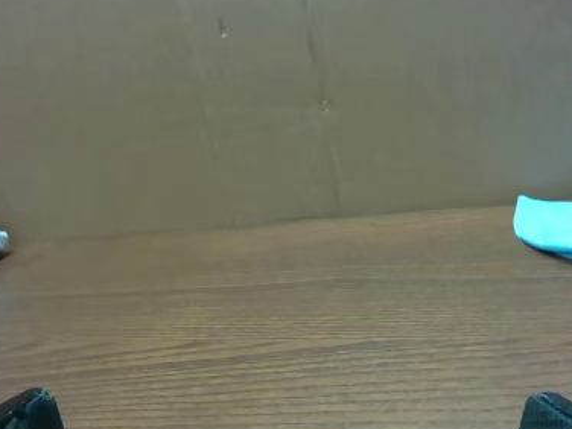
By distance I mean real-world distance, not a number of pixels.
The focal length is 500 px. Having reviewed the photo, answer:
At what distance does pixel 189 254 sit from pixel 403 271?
0.894 ft

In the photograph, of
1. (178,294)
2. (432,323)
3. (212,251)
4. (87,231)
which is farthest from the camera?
(87,231)

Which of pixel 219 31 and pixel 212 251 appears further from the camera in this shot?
pixel 212 251

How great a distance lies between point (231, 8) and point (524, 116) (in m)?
0.350

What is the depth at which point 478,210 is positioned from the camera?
58.5cm

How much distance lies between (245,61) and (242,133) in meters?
0.086

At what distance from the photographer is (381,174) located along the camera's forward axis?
61.3 cm

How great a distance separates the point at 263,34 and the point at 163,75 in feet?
0.447

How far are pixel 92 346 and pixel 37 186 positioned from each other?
354 millimetres

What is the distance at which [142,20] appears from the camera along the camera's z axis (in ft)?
1.938

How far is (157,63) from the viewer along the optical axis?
60.9cm

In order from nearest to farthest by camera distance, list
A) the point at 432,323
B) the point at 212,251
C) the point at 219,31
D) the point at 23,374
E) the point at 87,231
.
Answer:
the point at 432,323 → the point at 23,374 → the point at 219,31 → the point at 212,251 → the point at 87,231

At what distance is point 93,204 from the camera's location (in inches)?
28.20

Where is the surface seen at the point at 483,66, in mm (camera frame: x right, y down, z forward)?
(214, -161, 540)

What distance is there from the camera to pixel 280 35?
56.9 centimetres

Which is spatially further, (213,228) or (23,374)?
(213,228)

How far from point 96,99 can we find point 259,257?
30.0 cm

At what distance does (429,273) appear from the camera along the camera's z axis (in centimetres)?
48.0

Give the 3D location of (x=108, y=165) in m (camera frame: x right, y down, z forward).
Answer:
(-0.244, -0.068, 0.683)

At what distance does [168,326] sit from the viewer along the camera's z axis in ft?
1.571

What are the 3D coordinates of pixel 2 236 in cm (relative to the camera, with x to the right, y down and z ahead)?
(-41.4, 3.2, 71.8)

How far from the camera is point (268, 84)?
0.594 metres
